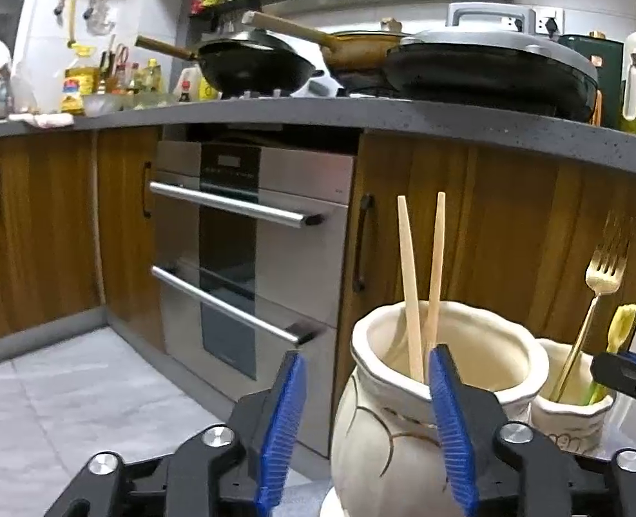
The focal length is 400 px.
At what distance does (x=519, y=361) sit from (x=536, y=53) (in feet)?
1.269

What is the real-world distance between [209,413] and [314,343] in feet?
1.710

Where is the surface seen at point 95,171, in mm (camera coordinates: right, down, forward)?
(-784, -297, 1205)

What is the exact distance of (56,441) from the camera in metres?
0.796

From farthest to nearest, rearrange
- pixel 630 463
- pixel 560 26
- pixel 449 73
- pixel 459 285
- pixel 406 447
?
pixel 560 26
pixel 459 285
pixel 449 73
pixel 406 447
pixel 630 463

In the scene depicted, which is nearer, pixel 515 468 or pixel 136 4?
pixel 515 468

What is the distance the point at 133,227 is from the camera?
41.99 inches

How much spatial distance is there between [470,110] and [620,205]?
21.7cm

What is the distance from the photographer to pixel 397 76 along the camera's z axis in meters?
0.486

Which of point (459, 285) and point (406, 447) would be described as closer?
point (406, 447)

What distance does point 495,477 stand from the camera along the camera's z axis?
6.1 cm

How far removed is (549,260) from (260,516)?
1.551 ft

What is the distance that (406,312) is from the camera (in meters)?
0.184

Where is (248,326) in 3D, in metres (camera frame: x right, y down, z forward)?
(-0.147, 0.140, 0.814)

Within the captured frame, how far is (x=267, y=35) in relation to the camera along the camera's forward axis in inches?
40.32

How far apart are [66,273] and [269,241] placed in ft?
3.133

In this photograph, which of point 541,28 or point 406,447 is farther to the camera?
point 541,28

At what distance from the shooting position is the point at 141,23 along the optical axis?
4.635 ft

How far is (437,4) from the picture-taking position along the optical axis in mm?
942

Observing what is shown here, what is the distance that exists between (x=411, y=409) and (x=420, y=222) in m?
0.431

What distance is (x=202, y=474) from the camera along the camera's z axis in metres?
0.067

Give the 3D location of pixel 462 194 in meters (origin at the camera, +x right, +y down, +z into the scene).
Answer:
(0.186, -0.084, 0.488)

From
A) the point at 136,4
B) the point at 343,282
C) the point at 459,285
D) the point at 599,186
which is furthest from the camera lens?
the point at 136,4
